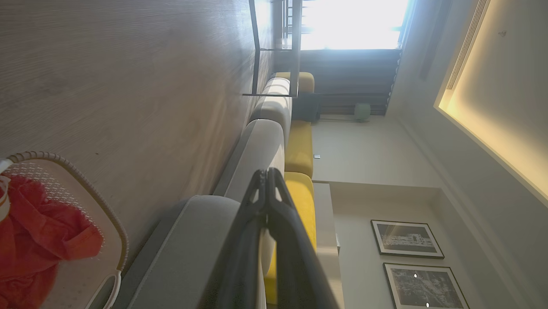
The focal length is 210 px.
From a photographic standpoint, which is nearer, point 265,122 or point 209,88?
point 209,88

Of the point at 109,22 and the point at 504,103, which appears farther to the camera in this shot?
the point at 504,103

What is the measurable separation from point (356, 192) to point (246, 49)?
204.6 centimetres

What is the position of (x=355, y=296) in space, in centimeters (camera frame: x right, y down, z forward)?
(70.3, 122.3, 183.4)

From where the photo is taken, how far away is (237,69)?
1.585 meters

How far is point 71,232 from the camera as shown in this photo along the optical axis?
361 mm

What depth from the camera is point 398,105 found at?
147.42 inches

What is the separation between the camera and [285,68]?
3.273 meters

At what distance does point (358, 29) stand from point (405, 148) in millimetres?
2031

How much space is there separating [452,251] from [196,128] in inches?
105.43

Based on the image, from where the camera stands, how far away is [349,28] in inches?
131.01

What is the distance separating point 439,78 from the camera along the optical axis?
9.308 feet

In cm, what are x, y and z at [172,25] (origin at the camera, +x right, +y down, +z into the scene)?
(-39.4, -50.0, 78.5)

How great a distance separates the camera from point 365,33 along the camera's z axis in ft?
10.957

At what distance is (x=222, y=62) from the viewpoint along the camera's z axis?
51.27 inches

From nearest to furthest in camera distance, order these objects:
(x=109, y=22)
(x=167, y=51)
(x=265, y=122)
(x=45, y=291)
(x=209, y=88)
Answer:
(x=45, y=291) < (x=109, y=22) < (x=167, y=51) < (x=209, y=88) < (x=265, y=122)

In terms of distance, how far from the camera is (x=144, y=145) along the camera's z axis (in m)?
0.678

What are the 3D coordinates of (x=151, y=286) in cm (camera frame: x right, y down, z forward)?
(-30.5, 32.9, 52.0)

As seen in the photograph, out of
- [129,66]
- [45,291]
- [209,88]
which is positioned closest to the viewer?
[45,291]

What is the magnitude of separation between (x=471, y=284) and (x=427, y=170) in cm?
130.4

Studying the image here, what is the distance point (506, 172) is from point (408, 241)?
110.4 cm

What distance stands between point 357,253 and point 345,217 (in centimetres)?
44.5

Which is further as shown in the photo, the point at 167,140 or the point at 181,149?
the point at 181,149
